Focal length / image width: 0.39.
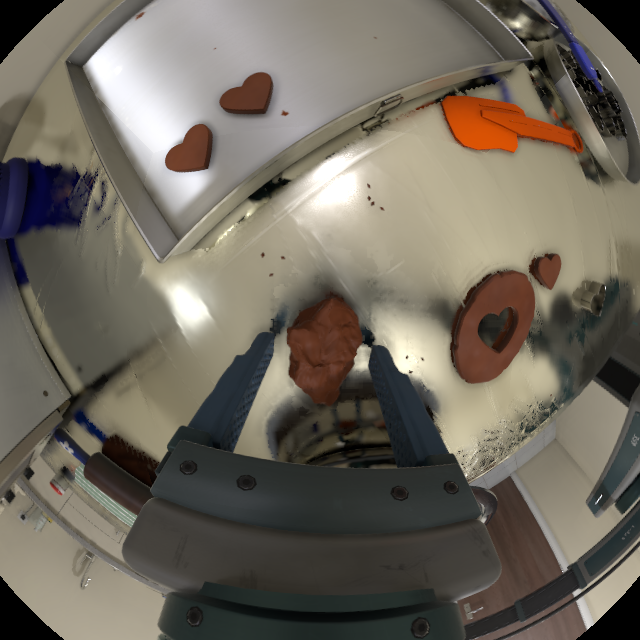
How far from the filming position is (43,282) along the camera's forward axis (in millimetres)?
167

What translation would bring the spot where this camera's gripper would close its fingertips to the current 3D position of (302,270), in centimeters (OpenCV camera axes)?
(-1.3, -5.4, -0.2)

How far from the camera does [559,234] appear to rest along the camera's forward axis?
145 mm

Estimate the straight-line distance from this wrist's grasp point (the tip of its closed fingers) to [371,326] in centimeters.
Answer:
4.1

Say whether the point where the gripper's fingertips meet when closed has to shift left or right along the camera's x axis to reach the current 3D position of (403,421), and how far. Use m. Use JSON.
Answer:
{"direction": "right", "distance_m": 0.032}

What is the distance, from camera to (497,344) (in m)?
0.181

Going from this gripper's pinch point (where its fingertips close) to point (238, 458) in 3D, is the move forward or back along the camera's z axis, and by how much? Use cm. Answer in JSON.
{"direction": "back", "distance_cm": 11.3}

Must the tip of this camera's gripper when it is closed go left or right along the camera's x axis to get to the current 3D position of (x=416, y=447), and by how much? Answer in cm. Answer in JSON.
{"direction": "right", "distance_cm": 3.3}

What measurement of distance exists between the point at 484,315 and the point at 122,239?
306 millimetres

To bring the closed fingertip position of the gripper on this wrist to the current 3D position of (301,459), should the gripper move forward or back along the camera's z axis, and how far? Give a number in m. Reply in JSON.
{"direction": "forward", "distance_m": 0.057}

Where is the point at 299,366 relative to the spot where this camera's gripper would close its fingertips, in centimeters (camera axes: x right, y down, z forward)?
(-1.4, 0.8, -1.6)

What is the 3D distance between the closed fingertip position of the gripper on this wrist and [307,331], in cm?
2.6

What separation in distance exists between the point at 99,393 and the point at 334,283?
0.312 m

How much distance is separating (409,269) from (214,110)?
0.189m

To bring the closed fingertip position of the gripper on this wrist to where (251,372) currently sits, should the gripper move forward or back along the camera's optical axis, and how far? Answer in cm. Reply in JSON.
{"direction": "back", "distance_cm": 5.3}

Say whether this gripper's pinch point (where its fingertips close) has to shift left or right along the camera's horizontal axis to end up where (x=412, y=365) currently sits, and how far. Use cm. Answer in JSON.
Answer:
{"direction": "right", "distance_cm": 7.3}

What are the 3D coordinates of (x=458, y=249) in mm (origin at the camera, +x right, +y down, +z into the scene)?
(102, -52, 157)

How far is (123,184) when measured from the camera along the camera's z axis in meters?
0.119

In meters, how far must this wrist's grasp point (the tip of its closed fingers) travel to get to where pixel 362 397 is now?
0.063

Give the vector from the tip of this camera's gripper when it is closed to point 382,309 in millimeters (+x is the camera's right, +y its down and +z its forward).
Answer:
(43, -28, 6)
